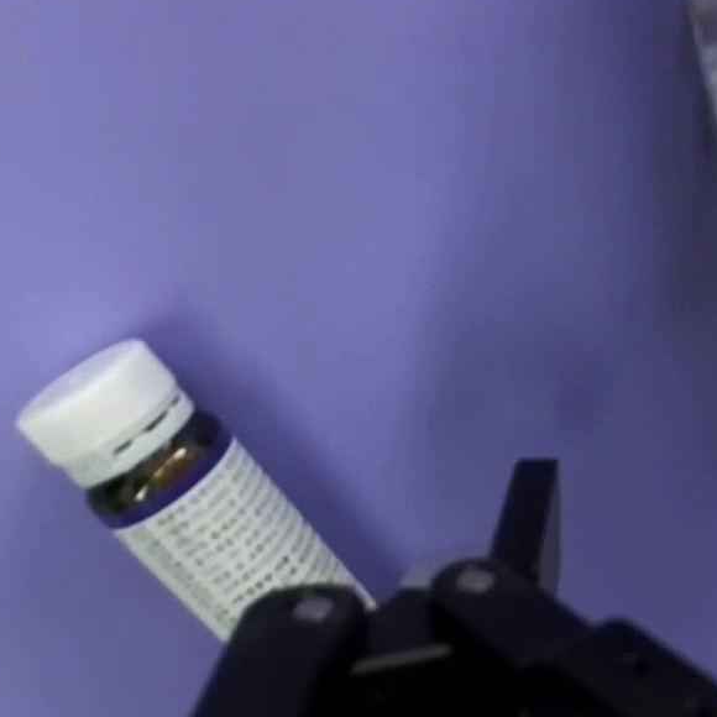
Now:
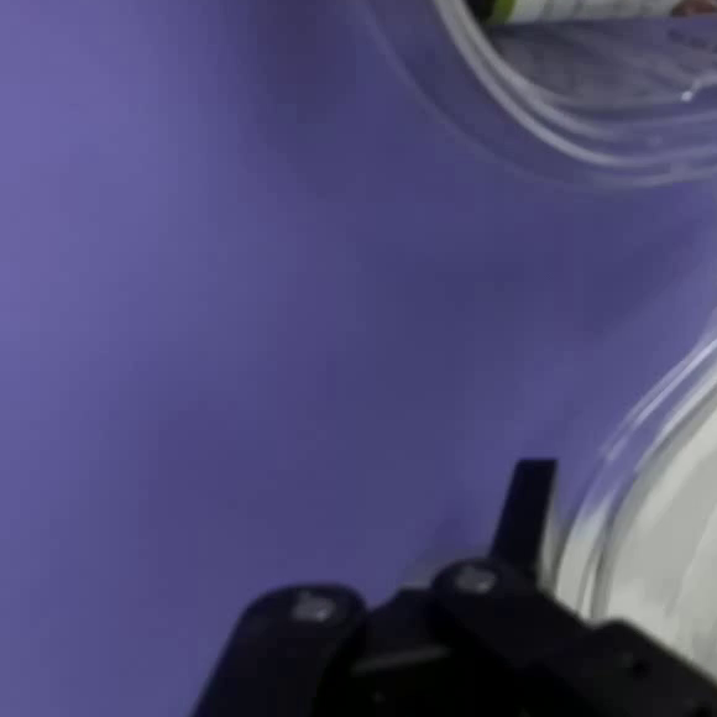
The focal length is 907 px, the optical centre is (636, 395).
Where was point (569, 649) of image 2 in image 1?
on the gripper
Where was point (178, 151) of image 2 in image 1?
[620, 337]
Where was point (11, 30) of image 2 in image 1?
[525, 278]
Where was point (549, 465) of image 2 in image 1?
on the gripper
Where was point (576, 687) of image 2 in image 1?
on the gripper
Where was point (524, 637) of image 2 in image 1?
on the gripper
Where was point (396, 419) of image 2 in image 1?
out of view
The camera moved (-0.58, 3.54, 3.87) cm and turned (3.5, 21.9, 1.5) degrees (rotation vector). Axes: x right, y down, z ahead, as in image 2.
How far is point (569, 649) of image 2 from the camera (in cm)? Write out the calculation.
Same point in image 1: it moves with the camera, so can't triangulate
Depth ~ 9.5 cm
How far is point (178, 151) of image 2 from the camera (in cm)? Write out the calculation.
Same point in image 1: (620, 337)
Lens distortion: small
Without the rotation = (620, 337) rotated by (-3.5, -21.9, -1.5) degrees = (252, 396)
Shift in y = 396 - 151 = 245 px
Pixels from centre = 396 - 395 = 1 px
Depth = (focal length * move down - pixels from centre * move ahead) / shift = (907 * 3.54 - 1 * 3.87) / 245 = (3210.78 - 3.87) / 245 = 3206.91 / 245 = 13.1 cm
